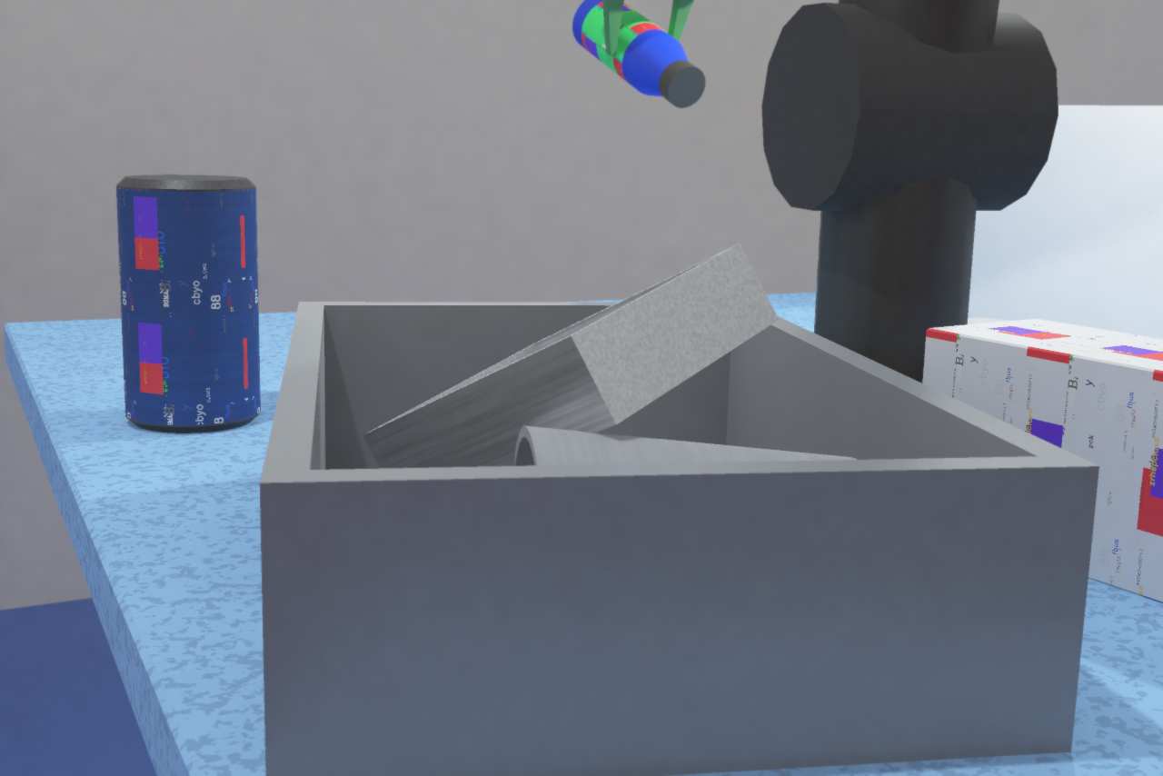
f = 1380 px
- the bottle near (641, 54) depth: 37.9 inches
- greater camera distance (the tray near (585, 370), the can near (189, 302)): The can
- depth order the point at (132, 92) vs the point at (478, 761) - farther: The point at (132, 92)
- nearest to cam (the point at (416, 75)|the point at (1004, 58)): The point at (1004, 58)
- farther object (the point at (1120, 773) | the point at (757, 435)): The point at (757, 435)
